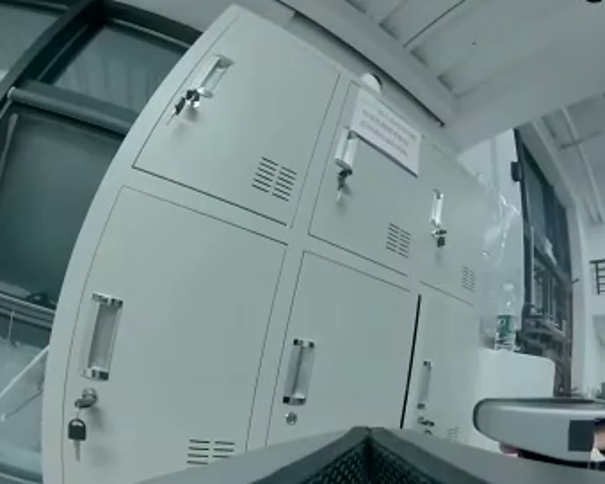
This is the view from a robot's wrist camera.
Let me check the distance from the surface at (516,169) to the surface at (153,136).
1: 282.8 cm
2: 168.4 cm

1: 282.8 cm

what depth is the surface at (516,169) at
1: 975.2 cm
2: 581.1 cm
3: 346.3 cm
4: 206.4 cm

4: 206.4 cm

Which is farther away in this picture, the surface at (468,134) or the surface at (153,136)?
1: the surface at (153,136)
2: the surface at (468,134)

2: the surface at (468,134)

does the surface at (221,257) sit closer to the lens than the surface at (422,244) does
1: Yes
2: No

1: Yes

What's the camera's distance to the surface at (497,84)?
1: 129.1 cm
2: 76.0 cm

1: 129.1 cm

